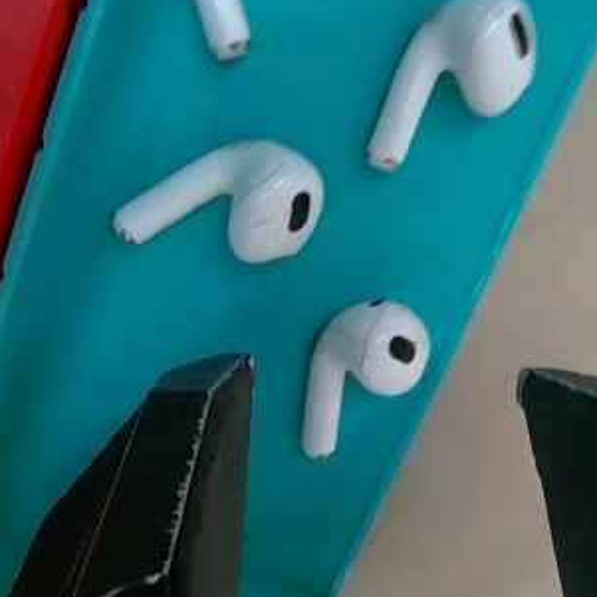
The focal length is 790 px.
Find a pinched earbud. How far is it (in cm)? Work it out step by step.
Position in the image: (373, 344)
Endpoints: (306, 407), (417, 316)
Size in pixels = √((417 - 306)² + (407 - 316)²) = 144 px
Real size ≈ 2.5 cm
Distance from the camera = focal length · real size / size in pixels = 790 · 2.5 / 144 = 13.7 cm
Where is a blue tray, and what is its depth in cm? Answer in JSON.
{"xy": [96, 314], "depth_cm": 12.5}
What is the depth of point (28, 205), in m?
0.098
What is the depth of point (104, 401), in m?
0.131
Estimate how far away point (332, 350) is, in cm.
13.1
